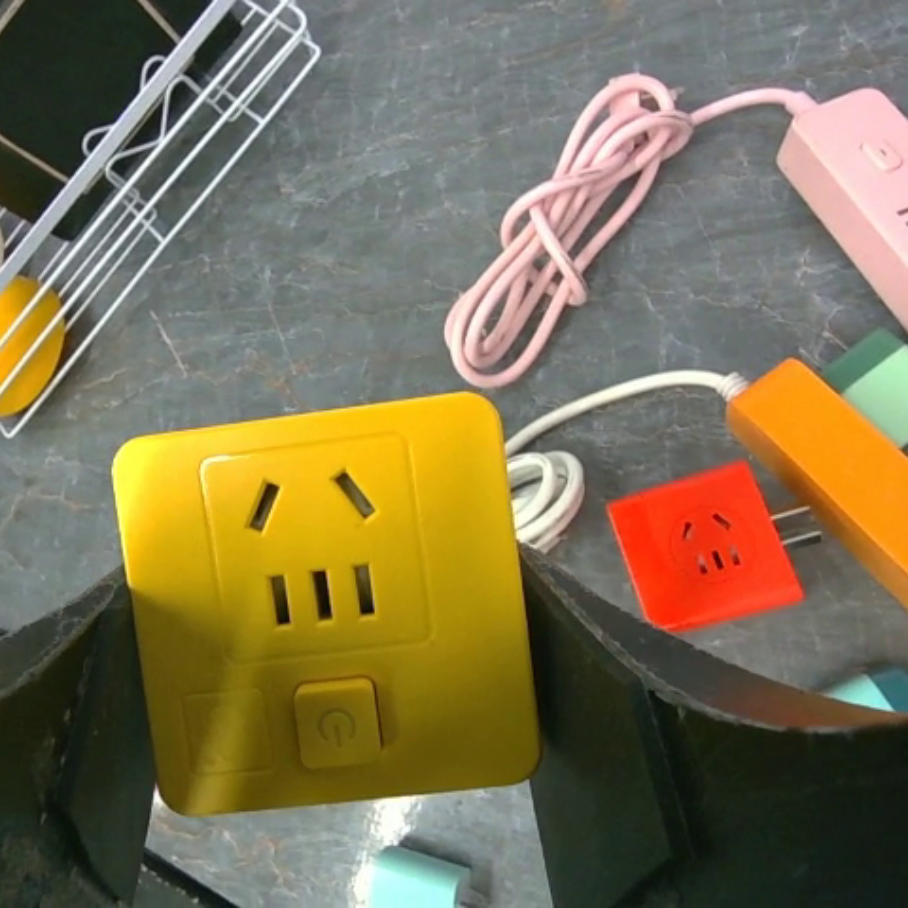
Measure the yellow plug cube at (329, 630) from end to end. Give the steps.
Actual size ≈ 5.8 cm
Opposite edges: (301, 414), (352, 799)
Size in the image = √((352 - 301)² + (799 - 414)²) = 388 px
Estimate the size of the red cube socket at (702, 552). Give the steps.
Actual size ≈ 5.8 cm
Opposite edges: (632, 577), (775, 527)
Size in the image = √((775 - 632)² + (577 - 527)²) = 151 px
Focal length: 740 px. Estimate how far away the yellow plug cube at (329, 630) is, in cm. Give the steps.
Distance from the camera = focal length · actual size / size in the image = 740 · 5.8 / 388 = 11.1 cm
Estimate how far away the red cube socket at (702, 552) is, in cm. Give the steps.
Distance from the camera = focal length · actual size / size in the image = 740 · 5.8 / 151 = 28.4 cm
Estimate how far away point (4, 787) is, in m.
0.07
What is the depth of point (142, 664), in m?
0.11
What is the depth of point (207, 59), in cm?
54.7
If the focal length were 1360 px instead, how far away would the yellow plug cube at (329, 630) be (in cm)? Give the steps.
Distance from the camera = focal length · actual size / size in the image = 1360 · 5.8 / 388 = 20.3 cm
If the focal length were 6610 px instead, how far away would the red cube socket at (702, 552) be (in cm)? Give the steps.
Distance from the camera = focal length · actual size / size in the image = 6610 · 5.8 / 151 = 253.9 cm
